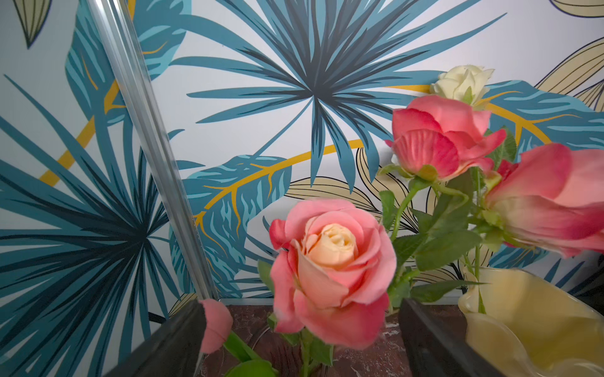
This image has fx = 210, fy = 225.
> Tell me which way, left or right, the TCP should go for the green stem at (414, 190). Format: JSON
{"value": "right"}
> Say the depth of the green stem at (414, 190). Answer in centimetres. Format: JSON
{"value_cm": 16.9}
> In the tool frame, what's the up/down move from the current aim to the green stem at (414, 190) in centimetres? Format: JSON Positive means down.
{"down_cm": -1.0}
